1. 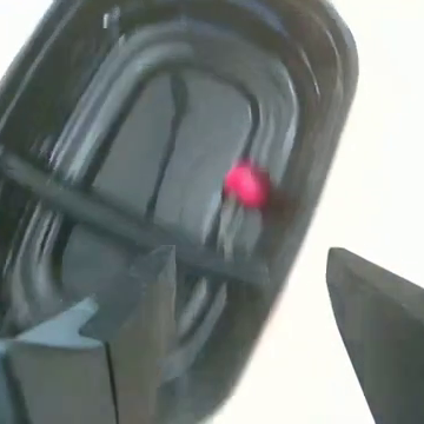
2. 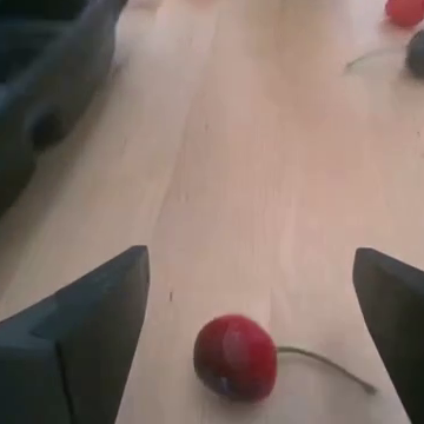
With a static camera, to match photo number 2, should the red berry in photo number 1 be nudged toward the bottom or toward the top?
Toward the bottom.
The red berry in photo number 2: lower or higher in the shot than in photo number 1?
Lower.
